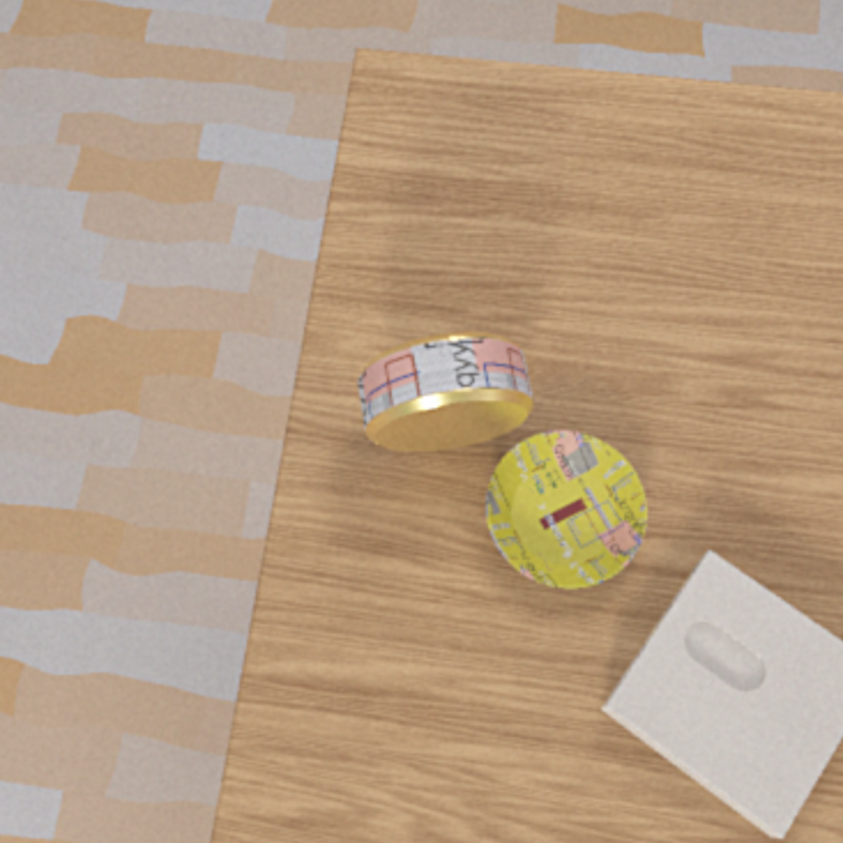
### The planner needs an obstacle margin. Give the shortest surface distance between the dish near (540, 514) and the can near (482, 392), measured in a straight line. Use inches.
0.3

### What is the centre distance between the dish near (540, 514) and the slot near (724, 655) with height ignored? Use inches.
4.0

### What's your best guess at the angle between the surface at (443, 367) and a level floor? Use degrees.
1

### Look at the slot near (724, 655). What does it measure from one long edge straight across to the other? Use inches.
0.8

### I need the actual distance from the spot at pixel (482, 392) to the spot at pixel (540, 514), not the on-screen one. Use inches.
3.7

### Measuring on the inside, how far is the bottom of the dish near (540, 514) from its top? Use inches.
0.5

